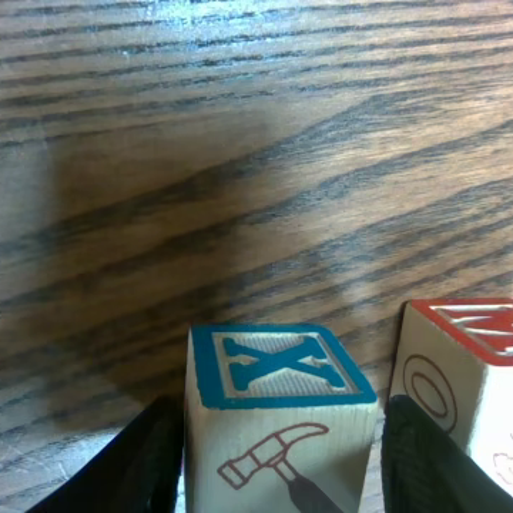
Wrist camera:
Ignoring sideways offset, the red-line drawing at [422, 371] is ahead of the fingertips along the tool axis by 0.2 in.
